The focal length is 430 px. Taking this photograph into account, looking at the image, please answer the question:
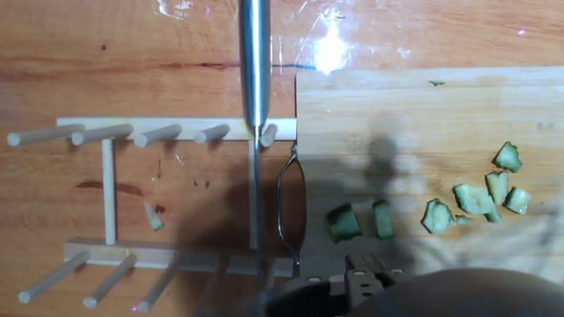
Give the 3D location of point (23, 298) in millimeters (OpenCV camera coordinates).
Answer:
(-181, 98, 304)

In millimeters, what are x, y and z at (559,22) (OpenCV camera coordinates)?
(245, -120, 379)

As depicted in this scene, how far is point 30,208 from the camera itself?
16.35 inches

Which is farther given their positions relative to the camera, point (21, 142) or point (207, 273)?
point (207, 273)

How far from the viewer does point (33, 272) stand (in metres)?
0.422

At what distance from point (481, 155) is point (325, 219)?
0.149 m

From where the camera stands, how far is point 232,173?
0.405 metres

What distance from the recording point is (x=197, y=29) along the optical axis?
1.281 feet

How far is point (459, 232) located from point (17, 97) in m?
0.423

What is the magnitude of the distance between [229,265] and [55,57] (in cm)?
24.6

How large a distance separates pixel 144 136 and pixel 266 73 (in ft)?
0.364

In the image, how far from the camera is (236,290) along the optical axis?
411 millimetres

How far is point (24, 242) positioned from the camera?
0.419 metres

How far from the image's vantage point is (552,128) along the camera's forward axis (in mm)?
374

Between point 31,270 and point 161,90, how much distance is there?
0.714 ft

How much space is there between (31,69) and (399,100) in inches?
13.09

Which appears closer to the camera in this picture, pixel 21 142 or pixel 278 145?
pixel 21 142

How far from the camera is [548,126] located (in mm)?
374

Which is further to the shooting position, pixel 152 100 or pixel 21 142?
pixel 152 100

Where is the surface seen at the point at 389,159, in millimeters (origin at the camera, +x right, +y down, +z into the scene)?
(95, 1, 382)

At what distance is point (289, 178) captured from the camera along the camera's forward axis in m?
0.402
